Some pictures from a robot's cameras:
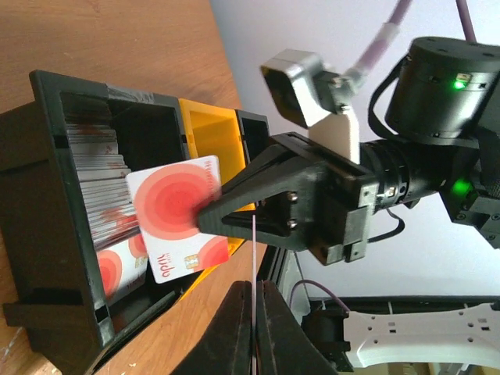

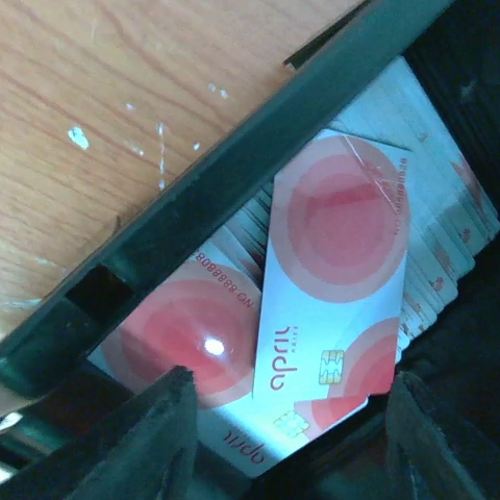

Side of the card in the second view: right.
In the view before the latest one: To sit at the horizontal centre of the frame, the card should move right.
